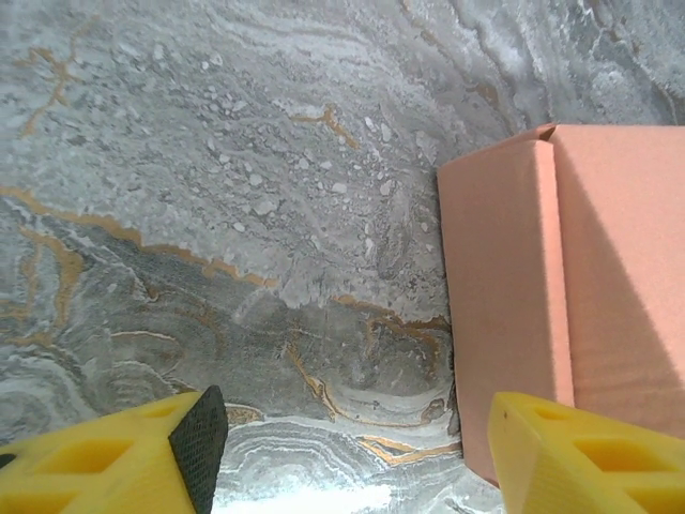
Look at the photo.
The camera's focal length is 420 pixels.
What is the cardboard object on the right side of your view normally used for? It is normally used for holding, storing or shipping things.
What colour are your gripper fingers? Yellow
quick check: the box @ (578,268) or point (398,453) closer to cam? the box @ (578,268)
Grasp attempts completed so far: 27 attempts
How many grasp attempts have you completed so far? 27 attempts
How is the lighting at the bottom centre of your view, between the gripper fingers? Very bright, with a glare
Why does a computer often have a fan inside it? A fan moves air over the hot parts to keep them from overheating.
